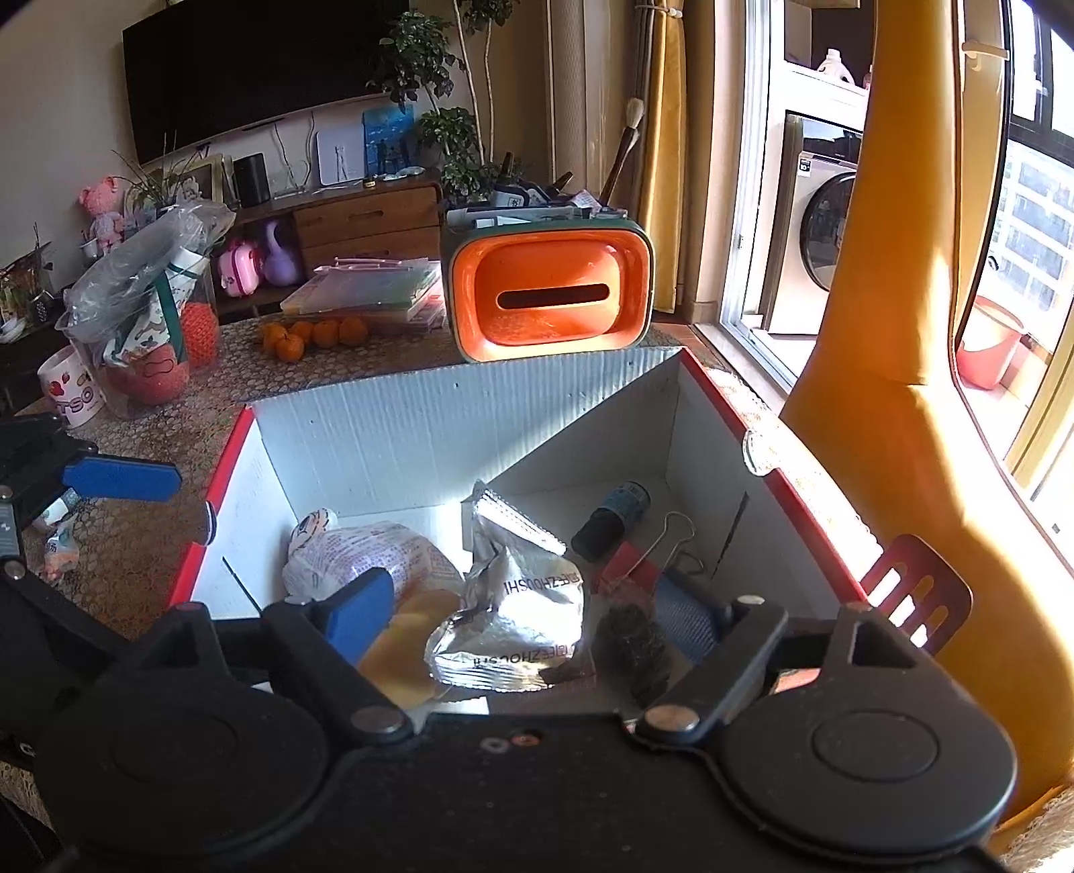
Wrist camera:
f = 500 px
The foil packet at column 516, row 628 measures 6 cm across.
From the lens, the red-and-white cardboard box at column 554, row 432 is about 33 cm away.
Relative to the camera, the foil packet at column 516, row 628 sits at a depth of 22 cm.
